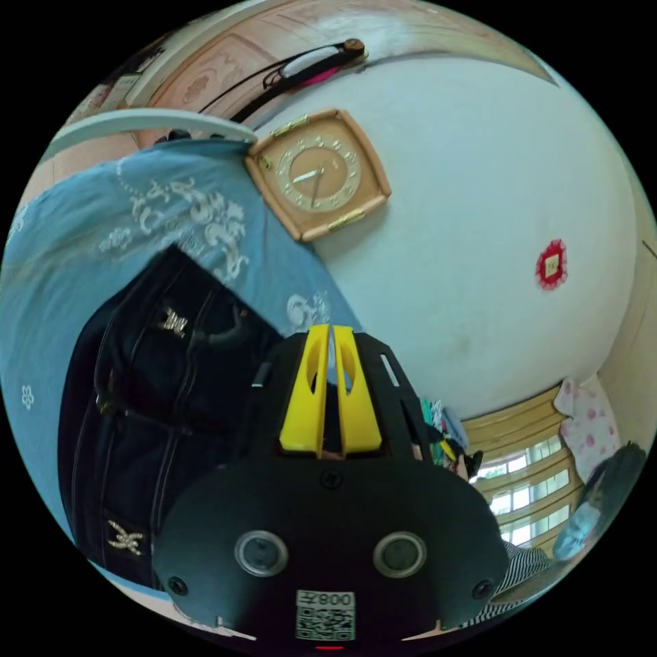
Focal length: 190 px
The point at column 295, row 318 farther than the point at column 178, row 265 by? Roughly is fine. Reply in plain English. Something like 0.33 metres.
Kindly provide the distance between the point at column 178, row 265 and the point at column 295, row 318. Roughly is fine. Reply in plain English. Approximately 0.37 metres.
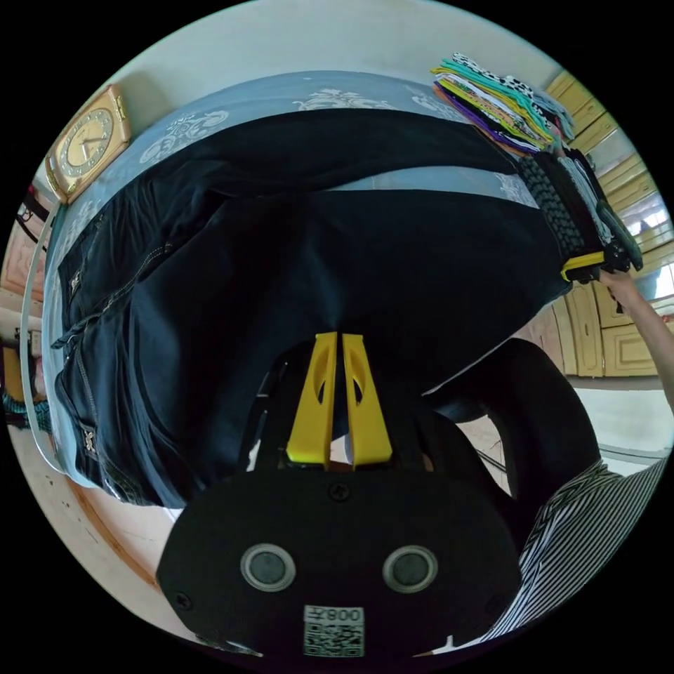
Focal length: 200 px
Kindly provide the distance between the point at column 366, row 209 and the point at column 471, row 434. Roughly is fine. Reply in plain English. Approximately 1.43 metres.
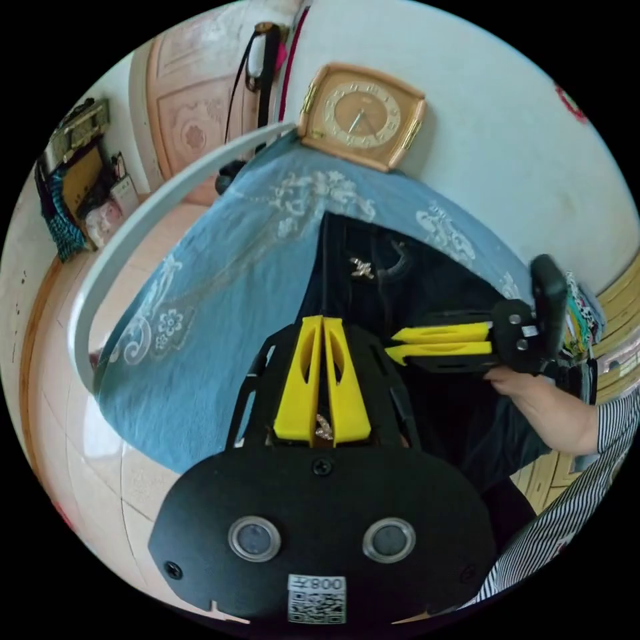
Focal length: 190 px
Kindly provide the distance between the point at column 393, row 217 and the point at column 430, row 443. Roughly is fine. Reply in plain English. Approximately 0.68 metres.
